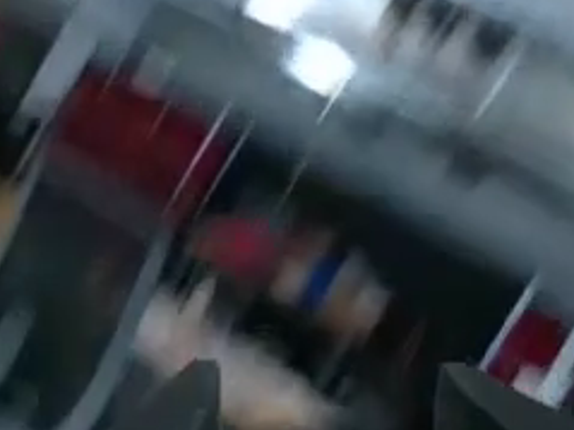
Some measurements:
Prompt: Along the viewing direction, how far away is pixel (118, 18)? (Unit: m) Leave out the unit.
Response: 3.61

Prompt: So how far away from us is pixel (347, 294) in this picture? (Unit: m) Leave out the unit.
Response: 3.86

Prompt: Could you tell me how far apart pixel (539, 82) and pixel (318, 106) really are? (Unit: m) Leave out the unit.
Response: 1.06

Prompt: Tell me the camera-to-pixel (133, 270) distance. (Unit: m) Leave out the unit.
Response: 1.71

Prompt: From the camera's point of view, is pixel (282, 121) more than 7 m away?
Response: no

